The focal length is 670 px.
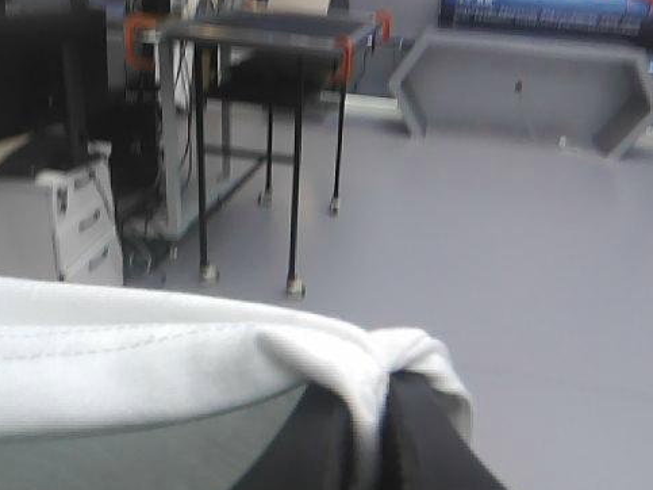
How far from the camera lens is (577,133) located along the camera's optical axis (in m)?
4.741

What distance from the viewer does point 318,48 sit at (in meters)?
2.101

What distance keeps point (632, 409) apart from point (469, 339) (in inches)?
22.79

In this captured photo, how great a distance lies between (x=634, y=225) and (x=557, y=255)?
706 millimetres

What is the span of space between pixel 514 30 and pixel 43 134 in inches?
152.96

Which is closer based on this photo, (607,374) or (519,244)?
(607,374)

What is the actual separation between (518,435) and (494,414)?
0.330 feet

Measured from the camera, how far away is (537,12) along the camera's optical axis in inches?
192.42

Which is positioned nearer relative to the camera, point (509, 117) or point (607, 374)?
point (607, 374)

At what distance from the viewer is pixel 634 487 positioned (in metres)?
1.845

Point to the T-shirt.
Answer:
[104,347]

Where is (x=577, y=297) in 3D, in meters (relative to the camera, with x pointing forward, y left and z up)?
(2.769, -1.056, -0.219)

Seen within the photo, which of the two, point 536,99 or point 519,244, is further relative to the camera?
point 536,99

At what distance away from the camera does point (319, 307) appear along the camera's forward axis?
255.0cm

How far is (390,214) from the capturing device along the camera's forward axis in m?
3.411

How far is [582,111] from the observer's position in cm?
467.0

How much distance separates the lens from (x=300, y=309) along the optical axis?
8.285ft

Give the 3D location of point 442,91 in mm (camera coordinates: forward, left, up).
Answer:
(4831, -850, 1123)
